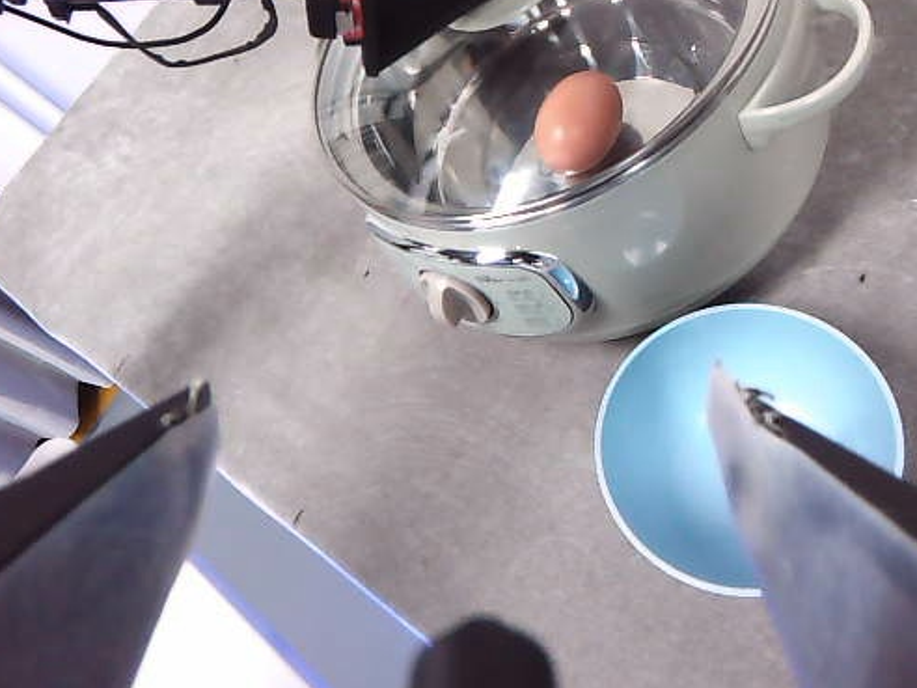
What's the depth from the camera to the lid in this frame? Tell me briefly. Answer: Approximately 0.469 meters.
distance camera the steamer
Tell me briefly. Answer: Roughly 0.339 meters.
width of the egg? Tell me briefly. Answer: Something like 0.041 meters.
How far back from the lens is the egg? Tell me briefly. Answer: Depth: 0.418 meters.
